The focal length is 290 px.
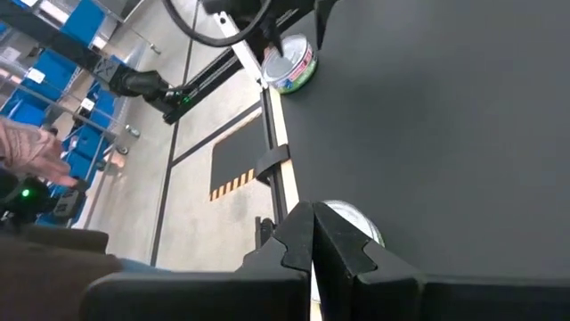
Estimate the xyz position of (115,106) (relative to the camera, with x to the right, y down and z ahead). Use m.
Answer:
(-2.099, -0.668, 3.474)

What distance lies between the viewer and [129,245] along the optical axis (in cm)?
235.3

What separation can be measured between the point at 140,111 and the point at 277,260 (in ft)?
13.888

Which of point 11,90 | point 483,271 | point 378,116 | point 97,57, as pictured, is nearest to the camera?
point 483,271

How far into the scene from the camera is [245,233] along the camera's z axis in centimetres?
158.1

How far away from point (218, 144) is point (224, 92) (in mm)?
589

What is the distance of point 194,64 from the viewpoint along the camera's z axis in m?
3.011

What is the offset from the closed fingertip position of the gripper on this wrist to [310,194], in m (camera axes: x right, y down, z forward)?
(0.014, 0.019, 0.218)

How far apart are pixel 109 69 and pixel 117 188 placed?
9.734ft

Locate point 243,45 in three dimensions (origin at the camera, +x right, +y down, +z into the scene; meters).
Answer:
(-0.076, -0.195, 0.486)

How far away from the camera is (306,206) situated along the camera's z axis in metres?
0.097

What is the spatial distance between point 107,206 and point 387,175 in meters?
3.466

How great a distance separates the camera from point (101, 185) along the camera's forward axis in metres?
3.348

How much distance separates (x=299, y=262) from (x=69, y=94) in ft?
12.747

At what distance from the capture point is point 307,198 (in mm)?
326

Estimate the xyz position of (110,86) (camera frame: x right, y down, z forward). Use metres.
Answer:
(-0.356, -0.150, 0.574)

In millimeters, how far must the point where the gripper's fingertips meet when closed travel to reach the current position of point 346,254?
44

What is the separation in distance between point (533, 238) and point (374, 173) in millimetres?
130

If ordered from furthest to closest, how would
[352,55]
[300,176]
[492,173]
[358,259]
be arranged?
[352,55] → [300,176] → [492,173] → [358,259]

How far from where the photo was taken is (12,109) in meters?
2.737

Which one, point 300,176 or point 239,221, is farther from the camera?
point 239,221

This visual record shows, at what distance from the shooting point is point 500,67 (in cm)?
25.8

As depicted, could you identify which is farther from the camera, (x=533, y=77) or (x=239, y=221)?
(x=239, y=221)

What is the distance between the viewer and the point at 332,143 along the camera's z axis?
1.118ft

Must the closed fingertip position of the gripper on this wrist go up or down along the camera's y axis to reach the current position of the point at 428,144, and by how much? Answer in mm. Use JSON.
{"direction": "up", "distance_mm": 34}

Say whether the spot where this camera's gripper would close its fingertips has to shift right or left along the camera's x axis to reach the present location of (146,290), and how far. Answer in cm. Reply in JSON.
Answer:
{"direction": "left", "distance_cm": 2.7}
